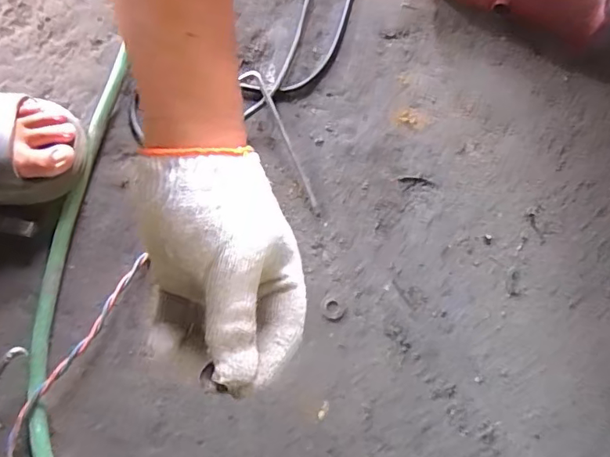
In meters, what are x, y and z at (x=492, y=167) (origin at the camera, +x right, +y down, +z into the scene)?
(0.208, -0.071, 0.591)

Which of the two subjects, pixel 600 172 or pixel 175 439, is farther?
pixel 600 172

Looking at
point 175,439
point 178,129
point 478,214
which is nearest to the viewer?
point 178,129

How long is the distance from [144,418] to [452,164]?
41.5 centimetres

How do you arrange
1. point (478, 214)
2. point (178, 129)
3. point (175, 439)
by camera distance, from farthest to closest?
point (478, 214) > point (175, 439) > point (178, 129)

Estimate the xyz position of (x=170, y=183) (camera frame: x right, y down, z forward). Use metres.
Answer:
(-0.073, -0.025, 0.271)

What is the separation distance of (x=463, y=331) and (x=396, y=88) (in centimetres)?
27.7

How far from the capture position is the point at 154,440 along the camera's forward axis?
49.7 centimetres

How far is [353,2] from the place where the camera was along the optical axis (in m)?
0.612

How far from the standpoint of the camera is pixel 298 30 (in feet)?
1.973

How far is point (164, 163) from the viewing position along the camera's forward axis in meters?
0.274

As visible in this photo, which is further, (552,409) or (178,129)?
(552,409)

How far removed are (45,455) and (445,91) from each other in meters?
0.563

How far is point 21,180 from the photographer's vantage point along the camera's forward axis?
50.2cm

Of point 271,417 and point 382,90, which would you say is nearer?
point 271,417

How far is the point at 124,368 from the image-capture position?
51.3 cm

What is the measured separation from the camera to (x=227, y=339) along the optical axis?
26.8cm

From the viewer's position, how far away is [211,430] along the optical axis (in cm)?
51.6

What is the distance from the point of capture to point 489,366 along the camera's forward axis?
54.8cm

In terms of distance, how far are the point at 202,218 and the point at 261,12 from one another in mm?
438

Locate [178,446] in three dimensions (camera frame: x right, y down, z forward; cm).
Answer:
(-12.3, 20.7, 50.9)

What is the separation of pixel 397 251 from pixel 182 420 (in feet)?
0.901

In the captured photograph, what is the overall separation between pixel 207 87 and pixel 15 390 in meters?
0.399
